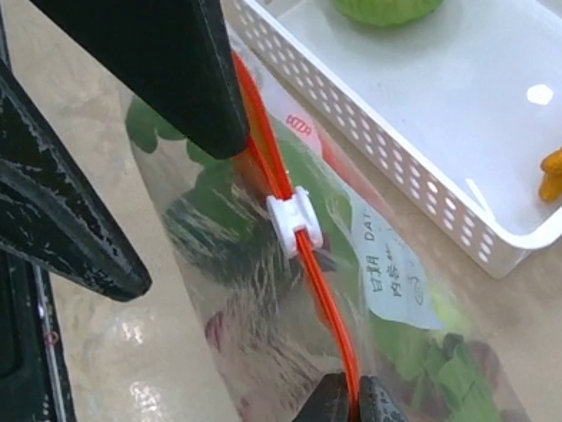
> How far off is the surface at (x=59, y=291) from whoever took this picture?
Around 43.3 centimeters.
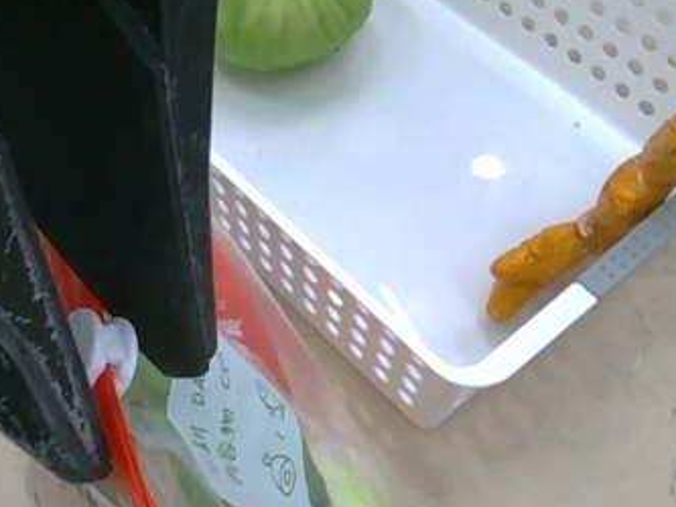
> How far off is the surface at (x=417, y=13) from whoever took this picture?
Around 52.2 centimeters.
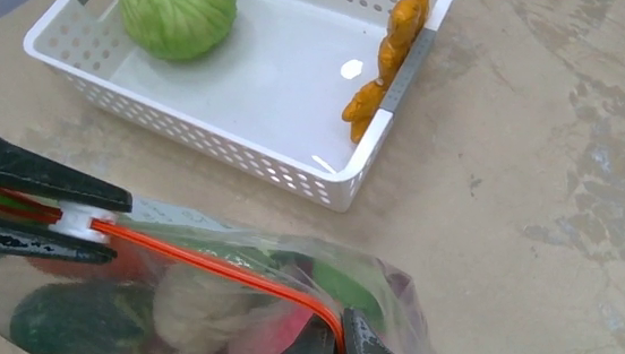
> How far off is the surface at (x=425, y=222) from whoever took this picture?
Around 38.8 centimeters.
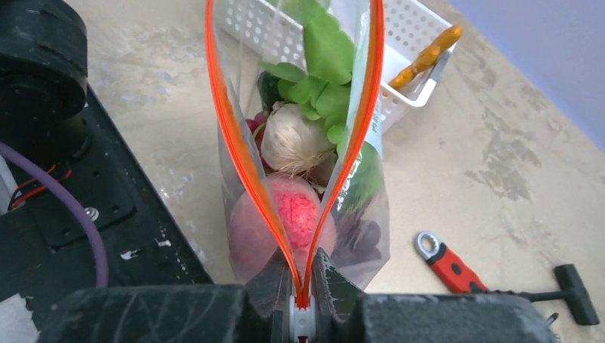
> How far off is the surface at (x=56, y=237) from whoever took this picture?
Around 27.0 centimeters.
